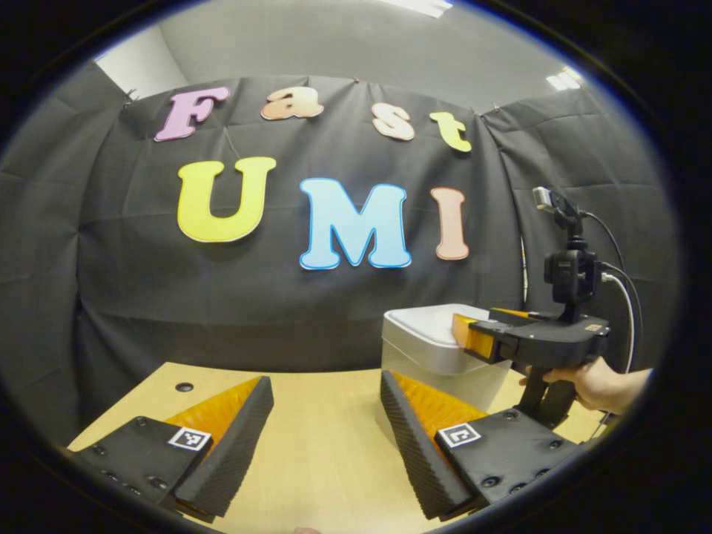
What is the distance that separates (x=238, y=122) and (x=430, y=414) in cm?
111.6

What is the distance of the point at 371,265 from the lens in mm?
806

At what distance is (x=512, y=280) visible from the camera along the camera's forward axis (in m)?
1.042

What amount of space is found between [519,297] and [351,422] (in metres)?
1.103

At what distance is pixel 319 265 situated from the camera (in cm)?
75.9

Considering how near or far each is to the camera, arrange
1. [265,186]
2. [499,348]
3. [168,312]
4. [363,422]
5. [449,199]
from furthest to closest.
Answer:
1. [449,199]
2. [265,186]
3. [168,312]
4. [363,422]
5. [499,348]

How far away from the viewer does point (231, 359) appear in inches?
25.51

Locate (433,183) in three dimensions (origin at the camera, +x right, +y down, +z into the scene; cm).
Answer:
(35.4, -41.1, 95.3)

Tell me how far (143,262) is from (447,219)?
3.902 feet

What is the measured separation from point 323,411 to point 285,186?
2.607 feet

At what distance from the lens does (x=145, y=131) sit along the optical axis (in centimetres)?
55.8

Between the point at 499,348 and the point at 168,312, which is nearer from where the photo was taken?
the point at 499,348

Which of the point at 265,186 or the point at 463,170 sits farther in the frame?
the point at 463,170

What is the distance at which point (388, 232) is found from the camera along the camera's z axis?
0.846 meters

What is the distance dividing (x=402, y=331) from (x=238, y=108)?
1135 millimetres

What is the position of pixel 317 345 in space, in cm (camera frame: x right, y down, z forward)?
(-12.1, 29.6, 73.4)

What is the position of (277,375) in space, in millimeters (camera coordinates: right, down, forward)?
(-228, 382, 630)

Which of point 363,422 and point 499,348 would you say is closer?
point 499,348

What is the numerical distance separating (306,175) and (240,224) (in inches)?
12.38

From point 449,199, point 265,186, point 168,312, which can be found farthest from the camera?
point 449,199

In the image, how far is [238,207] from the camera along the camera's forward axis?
2.349 feet

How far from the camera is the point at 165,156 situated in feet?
1.986

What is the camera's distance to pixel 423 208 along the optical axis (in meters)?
0.920
